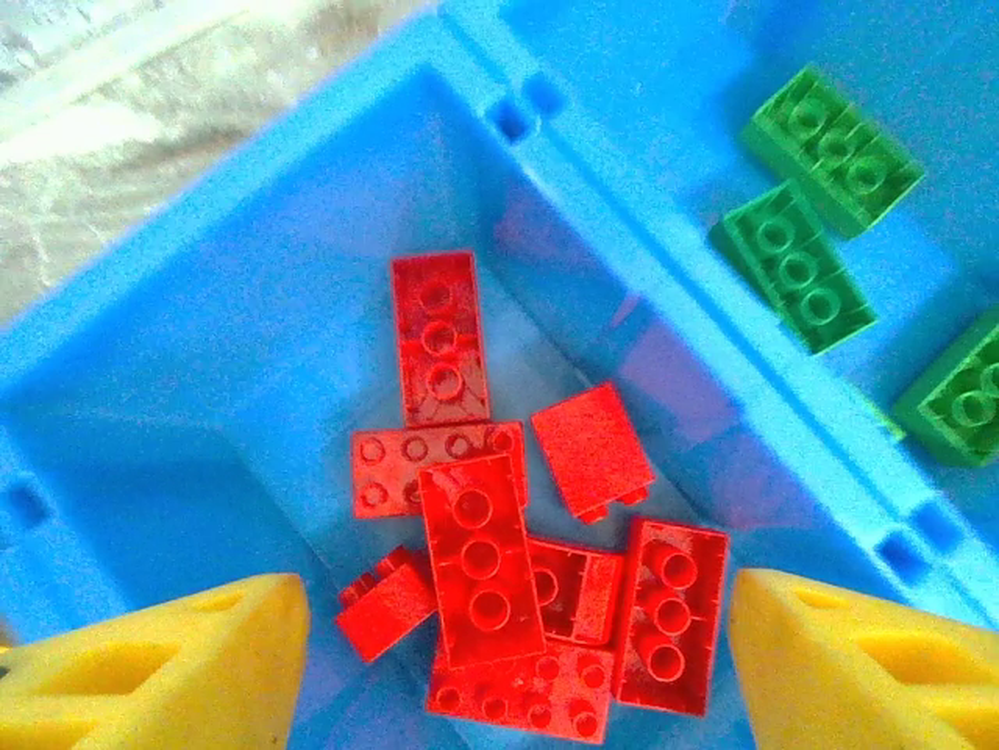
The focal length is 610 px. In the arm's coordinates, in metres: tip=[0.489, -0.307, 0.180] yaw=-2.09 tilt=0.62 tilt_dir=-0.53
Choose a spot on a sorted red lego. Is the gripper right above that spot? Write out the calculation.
Sorted red lego: pixel (675, 577)
Spot straight below the gripper: (513, 543)
Gap right in the picture ~ 0.058 m
Gap up in the picture ~ -0.015 m
Picture right, in the arm's axes = (cos(yaw), sin(yaw)) = (cos(-2.09), sin(-2.09)) = (-0.496, -0.868)
Picture up, in the arm's axes = (-sin(yaw), cos(yaw)) = (0.868, -0.496)
Move = gap right * picture right + gap up * picture up = 0.058 * (-0.496, -0.868) + (-0.015) * (0.868, -0.496) = (-0.042, -0.043) m
Goal = tip + move = (0.489, -0.307) + (-0.042, -0.043) = (0.447, -0.350) m
Distance to move = sqrt((-0.042)**2 + (-0.043)**2) = 0.060 m
Lined up (within 0.02 m)? 0.060 >= 0.02, so no
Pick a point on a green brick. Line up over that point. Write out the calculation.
Green brick: pixel (806, 133)
Spot straight below the gripper: (513, 543)
Gap right in the picture ~ 0.117 m
Gap up in the picture ~ 0.156 m
Picture right, in the arm's axes = (cos(yaw), sin(yaw)) = (cos(-2.09), sin(-2.09)) = (-0.496, -0.868)
Picture up, in the arm's axes = (-sin(yaw), cos(yaw)) = (0.868, -0.496)
Move = gap right * picture right + gap up * picture up = 0.117 * (-0.496, -0.868) + 0.156 * (0.868, -0.496) = (0.077, -0.179) m
Goal = tip + move = (0.489, -0.307) + (0.077, -0.179) = (0.566, -0.486) m
Distance to move = sqrt(0.077**2 + (-0.179)**2) = 0.195 m
Already lined up (within 0.02 m)? 0.195 >= 0.02, so no
